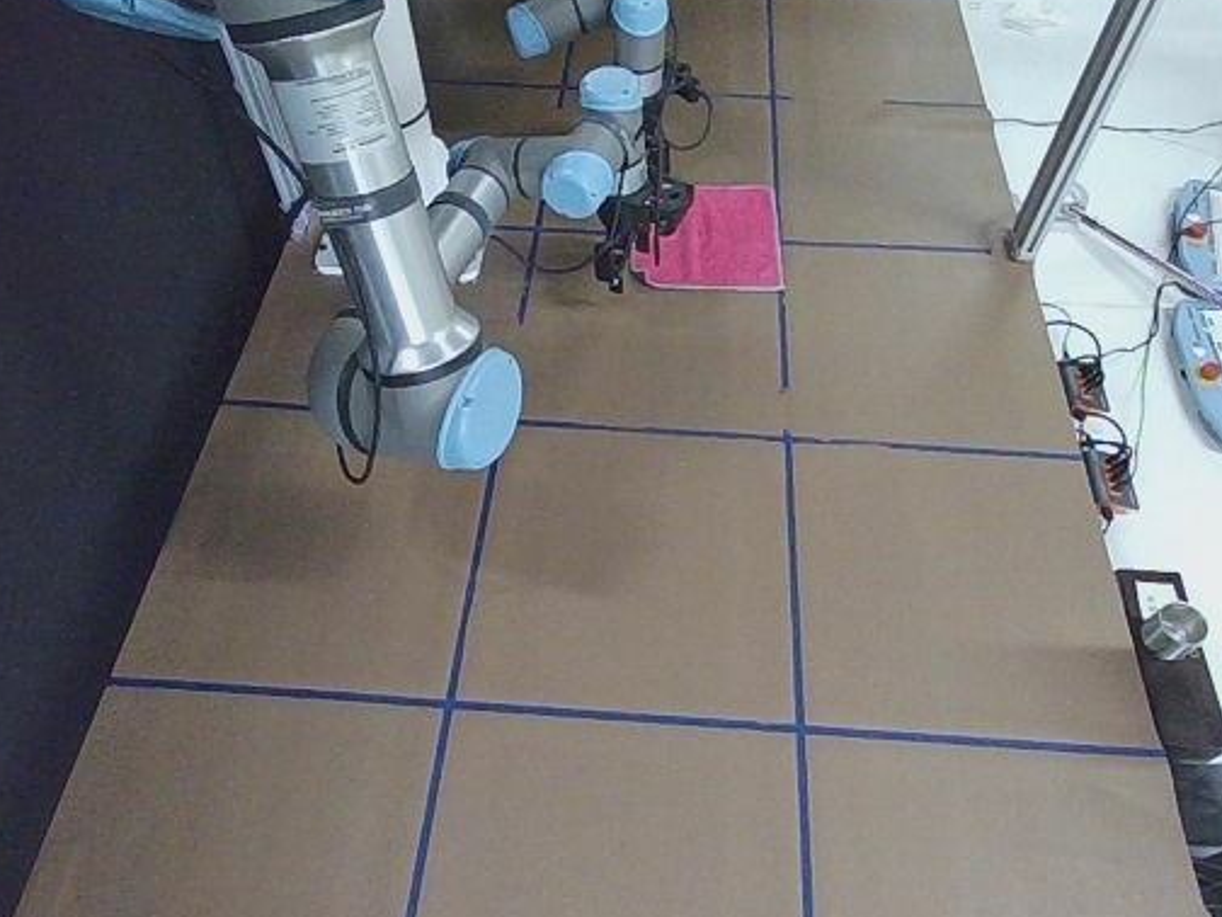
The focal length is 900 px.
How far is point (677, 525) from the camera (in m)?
1.16
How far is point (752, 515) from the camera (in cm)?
116.8
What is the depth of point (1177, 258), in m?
1.57
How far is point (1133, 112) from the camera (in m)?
1.84
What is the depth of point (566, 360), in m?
1.31
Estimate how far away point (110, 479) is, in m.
1.17
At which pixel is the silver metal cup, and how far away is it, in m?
(1174, 629), 1.083 m
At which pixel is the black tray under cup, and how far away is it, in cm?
(1189, 712), 105.5 cm
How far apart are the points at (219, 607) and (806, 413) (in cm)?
80.7
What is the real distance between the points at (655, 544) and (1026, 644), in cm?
45.7
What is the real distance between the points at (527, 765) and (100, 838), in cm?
45.0
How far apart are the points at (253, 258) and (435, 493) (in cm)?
65.1
